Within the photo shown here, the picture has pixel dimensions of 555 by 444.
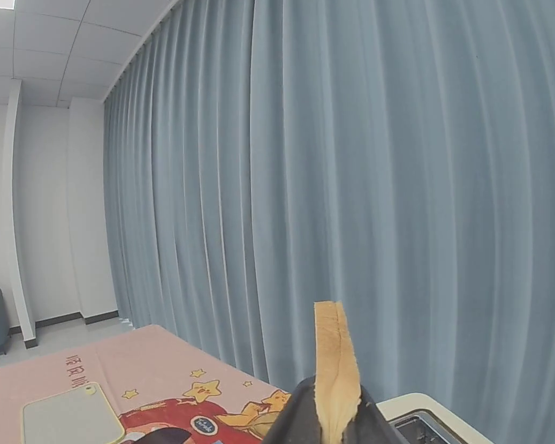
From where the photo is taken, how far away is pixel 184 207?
67.58 inches

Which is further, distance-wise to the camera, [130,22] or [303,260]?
[130,22]

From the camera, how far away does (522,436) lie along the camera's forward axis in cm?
50.5

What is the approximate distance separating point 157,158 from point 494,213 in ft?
6.929

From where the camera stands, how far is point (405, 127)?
766 millimetres

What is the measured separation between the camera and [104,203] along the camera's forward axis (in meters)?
3.405

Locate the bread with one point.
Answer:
(334,387)

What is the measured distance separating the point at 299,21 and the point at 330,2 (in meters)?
0.171

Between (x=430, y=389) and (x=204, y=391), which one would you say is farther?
(x=430, y=389)

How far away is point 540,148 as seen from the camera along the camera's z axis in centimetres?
49.3

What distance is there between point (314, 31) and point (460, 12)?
0.574 metres

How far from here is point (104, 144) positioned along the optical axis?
340.0 cm

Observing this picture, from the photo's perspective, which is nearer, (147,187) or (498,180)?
(498,180)

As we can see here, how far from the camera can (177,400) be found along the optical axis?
49.6 centimetres

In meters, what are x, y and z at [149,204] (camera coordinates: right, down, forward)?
(-1.013, -0.144, 2.161)

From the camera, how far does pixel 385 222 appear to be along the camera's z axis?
817 mm

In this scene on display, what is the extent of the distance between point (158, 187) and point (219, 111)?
0.902 m

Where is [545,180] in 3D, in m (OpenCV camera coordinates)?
(0.657, -0.118, 0.492)
